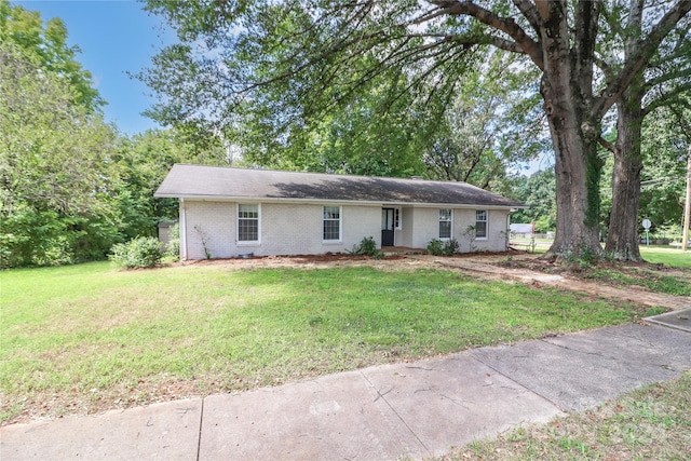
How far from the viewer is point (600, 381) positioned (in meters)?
3.12

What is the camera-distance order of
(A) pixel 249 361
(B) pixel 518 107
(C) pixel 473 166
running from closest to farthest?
1. (A) pixel 249 361
2. (B) pixel 518 107
3. (C) pixel 473 166

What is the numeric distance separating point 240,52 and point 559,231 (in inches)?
442

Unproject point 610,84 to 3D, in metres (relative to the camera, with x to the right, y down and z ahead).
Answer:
(7.95, -4.37, 9.40)

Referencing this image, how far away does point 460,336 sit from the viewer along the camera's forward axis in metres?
4.22

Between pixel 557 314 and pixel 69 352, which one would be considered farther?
pixel 557 314

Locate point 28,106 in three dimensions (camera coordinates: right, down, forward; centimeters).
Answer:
(-1146, -449, 1134)

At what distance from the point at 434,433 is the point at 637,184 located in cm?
1423

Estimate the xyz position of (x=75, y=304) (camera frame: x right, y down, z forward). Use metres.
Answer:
(-4.89, 1.35, 5.66)

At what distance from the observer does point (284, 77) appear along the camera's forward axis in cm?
950

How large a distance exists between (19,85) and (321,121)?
35.9 ft

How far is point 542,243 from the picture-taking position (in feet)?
105

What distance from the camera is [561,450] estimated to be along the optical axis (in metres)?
2.16

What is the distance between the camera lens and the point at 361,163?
24.2 metres

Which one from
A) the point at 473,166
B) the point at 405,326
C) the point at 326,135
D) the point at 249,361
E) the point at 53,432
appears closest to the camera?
the point at 53,432

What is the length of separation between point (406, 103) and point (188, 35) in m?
7.87

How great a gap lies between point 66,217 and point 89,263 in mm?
2218

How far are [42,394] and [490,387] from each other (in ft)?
13.5

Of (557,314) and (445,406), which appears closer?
(445,406)

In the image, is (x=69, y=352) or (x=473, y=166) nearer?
(x=69, y=352)

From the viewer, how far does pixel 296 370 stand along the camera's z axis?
327 centimetres

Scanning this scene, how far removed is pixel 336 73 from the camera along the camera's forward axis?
35.1 feet

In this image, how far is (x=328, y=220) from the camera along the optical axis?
45.2 feet
